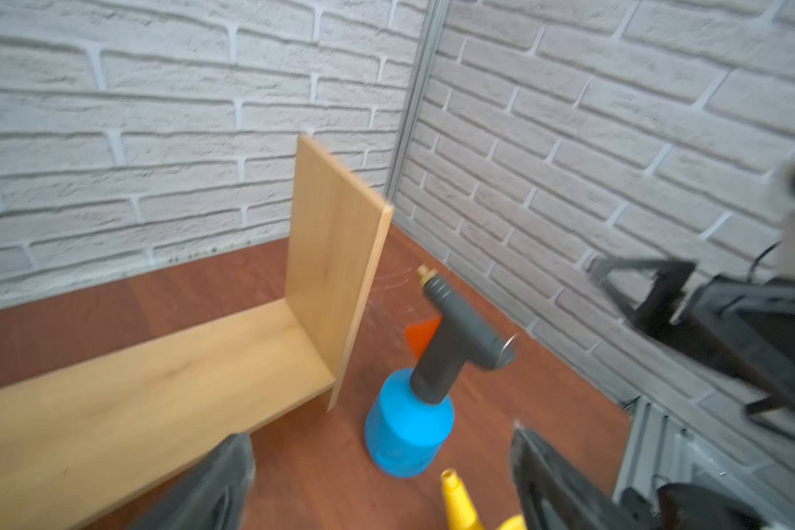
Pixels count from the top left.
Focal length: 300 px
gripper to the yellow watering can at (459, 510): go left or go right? Right
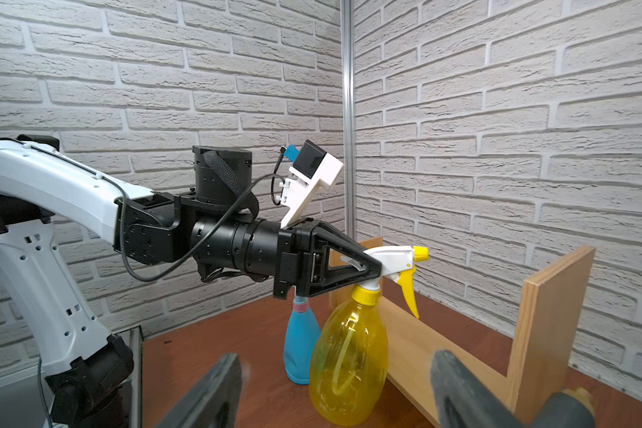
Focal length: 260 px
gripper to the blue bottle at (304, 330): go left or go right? Left
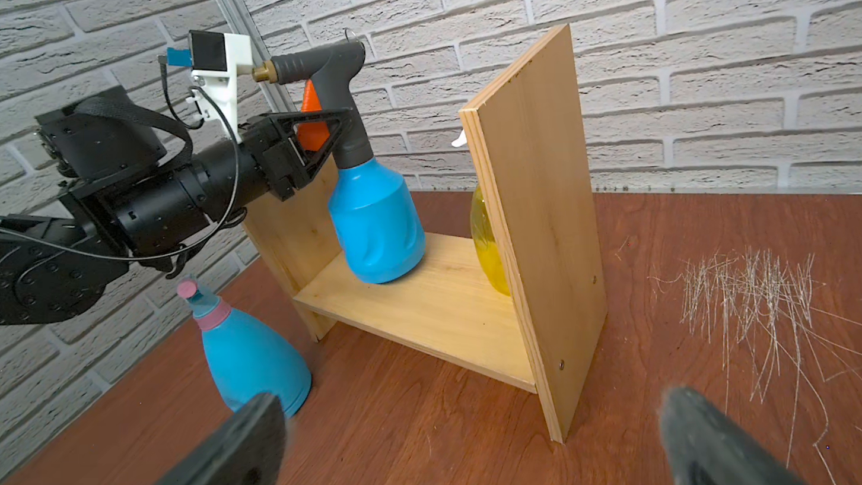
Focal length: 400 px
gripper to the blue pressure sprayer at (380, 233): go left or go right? Left
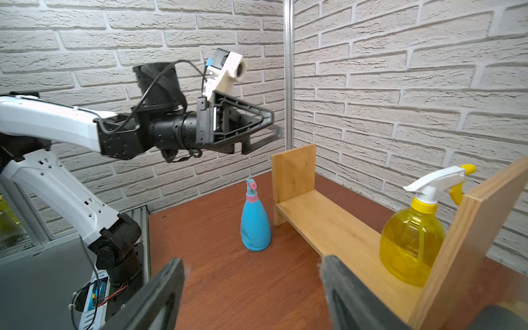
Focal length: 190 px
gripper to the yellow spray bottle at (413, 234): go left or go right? Right
